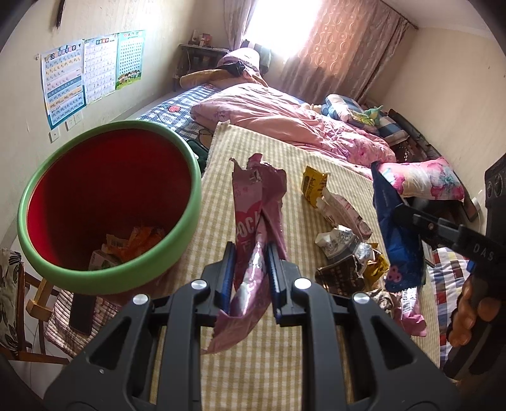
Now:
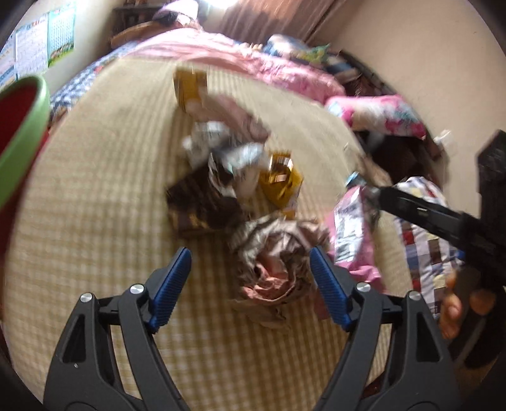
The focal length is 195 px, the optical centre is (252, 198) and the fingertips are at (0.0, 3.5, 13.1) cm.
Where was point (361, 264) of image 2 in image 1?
[414, 314]
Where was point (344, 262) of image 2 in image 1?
[407, 313]
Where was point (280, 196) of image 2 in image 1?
[373, 274]
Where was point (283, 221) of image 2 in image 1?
[383, 291]
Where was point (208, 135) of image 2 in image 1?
[343, 235]
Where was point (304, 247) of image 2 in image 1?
[392, 305]
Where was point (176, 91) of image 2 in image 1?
[306, 184]
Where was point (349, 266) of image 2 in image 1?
[409, 315]
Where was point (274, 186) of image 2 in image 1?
[370, 266]
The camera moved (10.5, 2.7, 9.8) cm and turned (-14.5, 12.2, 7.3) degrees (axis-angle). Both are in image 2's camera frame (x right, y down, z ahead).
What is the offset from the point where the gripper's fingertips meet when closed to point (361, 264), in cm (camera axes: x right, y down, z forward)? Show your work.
Match in image 1: (414, 314)
Lens distortion: too large to triangulate
Depth ≈ 12.2 cm
Right of the camera ≈ 8.1 cm
Down from the camera ≈ 4.9 cm
From the fingertips = (right, down, depth) − fingertips = (8.1, 4.9, 12.2) − (0.0, 3.5, 13.1) = (8.1, 1.4, -0.9) cm
Between the fingers? no
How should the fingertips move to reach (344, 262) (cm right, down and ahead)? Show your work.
Match in image 1: (407, 313)
Lens distortion: too large to triangulate
Depth ≈ 12.3 cm
Right of the camera ≈ 6.6 cm
Down from the camera ≈ 4.6 cm
From the fingertips = (right, down, depth) − fingertips = (6.6, 4.6, 12.3) − (0.0, 3.5, 13.1) = (6.6, 1.1, -0.8) cm
Between the fingers? no
